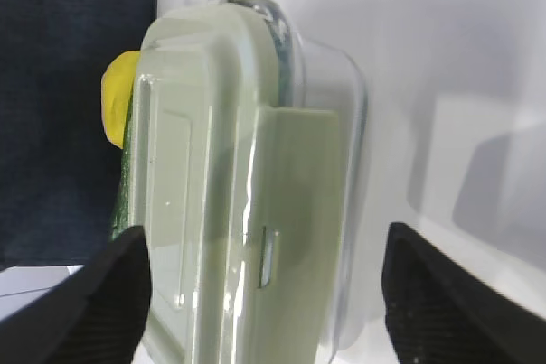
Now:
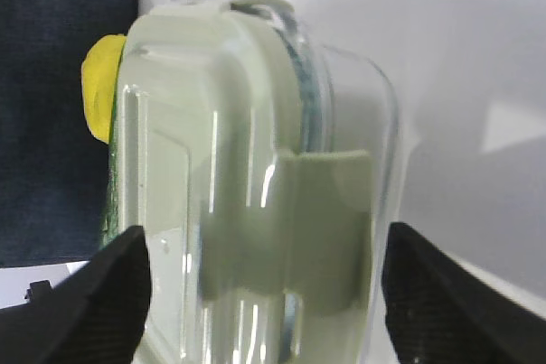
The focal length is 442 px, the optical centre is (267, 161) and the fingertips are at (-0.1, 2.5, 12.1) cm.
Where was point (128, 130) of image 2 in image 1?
[142, 113]
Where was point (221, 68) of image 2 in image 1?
[217, 46]
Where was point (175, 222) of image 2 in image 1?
[178, 186]
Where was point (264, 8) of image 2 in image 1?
[256, 4]
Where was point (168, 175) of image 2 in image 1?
[173, 147]
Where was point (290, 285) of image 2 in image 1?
[270, 222]
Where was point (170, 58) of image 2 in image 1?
[178, 46]
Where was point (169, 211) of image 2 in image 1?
[173, 178]
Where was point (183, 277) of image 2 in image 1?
[183, 232]
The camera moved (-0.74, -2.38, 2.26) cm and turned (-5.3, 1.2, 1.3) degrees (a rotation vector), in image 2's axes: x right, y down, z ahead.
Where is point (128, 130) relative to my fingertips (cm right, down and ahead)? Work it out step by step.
Match in image 1: (142, 113)
Lens distortion: small
Without the rotation = (142, 113) rotated by (5.3, -1.2, -1.3) degrees = (129, 74)
Shift in y = 74 - 130 = -56 px
Pixels from centre = 74 - 161 = -87 px
Depth = (focal length * move down - pixels from centre * move ahead) / shift = (442 * (-2.38) - (-87) * 2.26) / (-56) = (-1051.96 - (-196.62)) / (-56) = -855.34 / (-56) = 15.3 cm
Right of the camera = (x - centre x) * depth / focal length = (128 - 267) * 15.3 / 442 = -4.8 cm
Down from the camera = (y - centre y) * depth / focal length = (130 - 161) * 15.3 / 442 = -1.1 cm
Offset = (right, down, depth) - fingertips = (-4.8, -1.1, 15.3) - (-0.1, 2.5, 12.1) = (-4.7, -3.6, 3.2) cm
Between the fingers? no
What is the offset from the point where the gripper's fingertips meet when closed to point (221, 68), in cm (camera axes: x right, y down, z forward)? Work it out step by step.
Match in image 1: (217, 46)
Lens distortion: small
Without the rotation = (217, 46) rotated by (5.3, -1.2, -1.3) degrees = (203, 2)
Shift in y = 2 - 68 = -66 px
Pixels from centre = 2 - 161 = -159 px
Depth = (focal length * move down - pixels from centre * move ahead) / shift = (442 * (-2.38) - (-159) * 2.26) / (-66) = (-1051.96 - (-359.34)) / (-66) = -692.62 / (-66) = 10.5 cm
Right of the camera = (x - centre x) * depth / focal length = (221 - 267) * 10.5 / 442 = -1.1 cm
Down from the camera = (y - centre y) * depth / focal length = (68 - 161) * 10.5 / 442 = -2.2 cm
Offset = (right, down, depth) - fingertips = (-1.1, -2.2, 10.5) - (-0.1, 2.5, 12.1) = (-1.0, -4.7, -1.6) cm
Between the fingers? no
